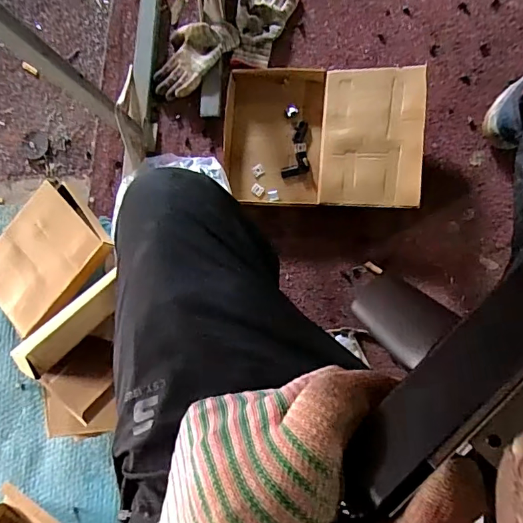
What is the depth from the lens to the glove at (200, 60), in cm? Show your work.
Edge pixels: (226, 22), (156, 94)
Real size parallel to the image plane ≈ 20.2 cm
Apparent size = √((226 − 156)² + (94 − 22)²) = 100 px
Focal length ≈ 460 px
Distance from the camera = focal length × real size / apparent size = 460 × 20.2 / 100 = 92.9 cm
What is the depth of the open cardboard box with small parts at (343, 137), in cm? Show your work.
Edge pixels: (223, 137), (424, 137)
Real size parallel to the image plane ≈ 37.6 cm
Apparent size = 424 − 223 = 201 px
Distance from the camera = focal length × real size / apparent size = 460 × 37.6 / 201 = 86.0 cm
